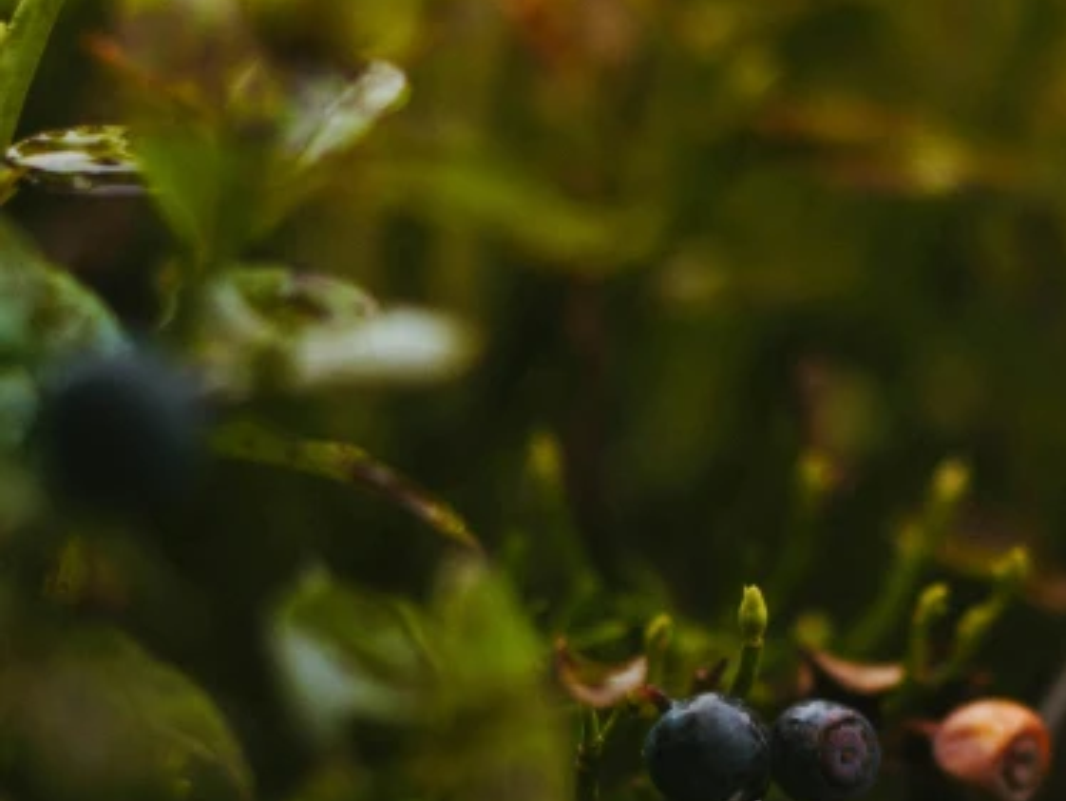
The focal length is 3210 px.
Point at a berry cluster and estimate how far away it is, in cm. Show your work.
Position in the image: (756, 756)
Edge pixels: (645, 756), (882, 753)
Size in pixels = √((882 - 645)² + (756 - 753)²) = 237 px
Physical size ≈ 1.3 cm
Distance = focal length × physical size / size in pixels = 3210 × 1.3 / 237 = 17.6 cm
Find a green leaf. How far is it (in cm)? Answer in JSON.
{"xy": [497, 731], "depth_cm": 15.2}
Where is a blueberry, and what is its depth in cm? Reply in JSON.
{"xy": [121, 431], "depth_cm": 14.9}
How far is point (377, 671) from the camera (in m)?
0.168
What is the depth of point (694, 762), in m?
0.180
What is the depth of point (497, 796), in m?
0.152
